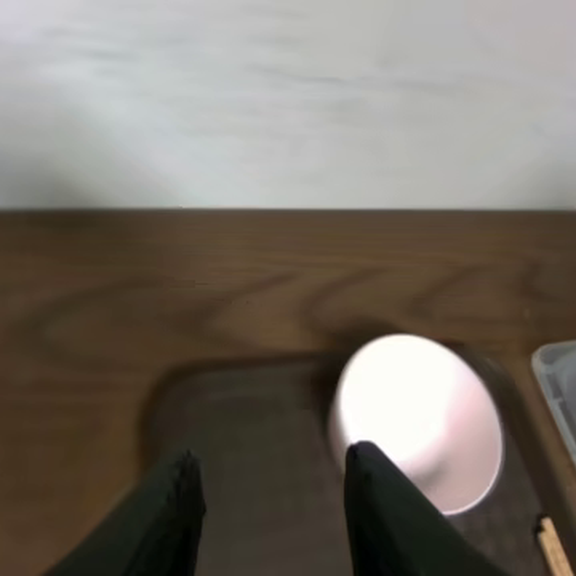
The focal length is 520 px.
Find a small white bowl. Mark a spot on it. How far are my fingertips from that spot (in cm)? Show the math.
Where the fingertips would meet: at (257, 472), depth ≈ 9.5 cm
Small white bowl: at (413, 405), depth ≈ 38.2 cm
Ahead = object depth - fingertip depth = 38.2 - 9.5 = 28.7 cm
Right of the fingertips ≈ 11.2 cm
Down from the fingertips ≈ 5.2 cm
Total distance = √(ahead² + right² + down²) = √(28.7² + 11.2² + 5.2²) = 31.2 cm
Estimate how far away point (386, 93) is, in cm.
36.5
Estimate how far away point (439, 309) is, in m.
0.46
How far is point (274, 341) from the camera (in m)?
0.39
